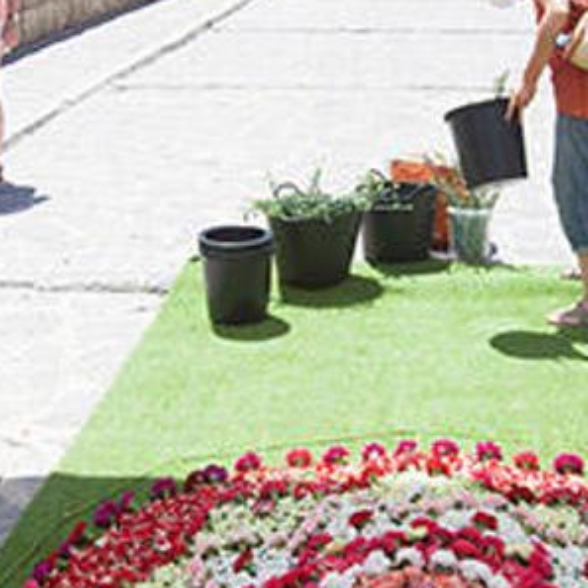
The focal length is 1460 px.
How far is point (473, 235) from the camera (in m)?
7.04
